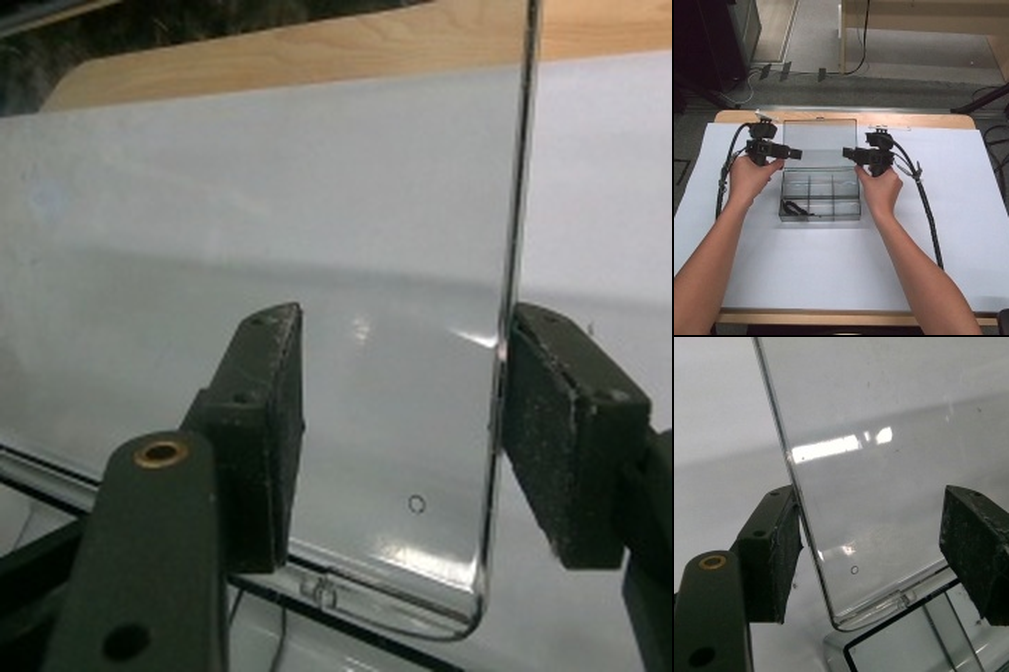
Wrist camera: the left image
How far off is the spot at (642, 88) from the spot at (620, 104) in cm? Leave out the unit.
Answer: 0.9
I want the one farther from the camera, the spot at (275, 373) or the spot at (549, 69).
Answer: spot at (549, 69)
Estimate depth: the spot at (642, 88). Measure in cm. Leave out the unit.
Answer: 19.3
Say the depth of the spot at (188, 472). Measure in cm. Leave out the unit.
Answer: 6.7
Depth to the spot at (620, 104), please. Measure in cm. Leave out the unit.
Answer: 19.3
the spot at (572, 40) or the spot at (623, 410) nearer to camera
Answer: spot at (623, 410)
How far are the spot at (623, 410) and the spot at (188, 472) from each other in cm? Leave out the unit.
Answer: 4.9
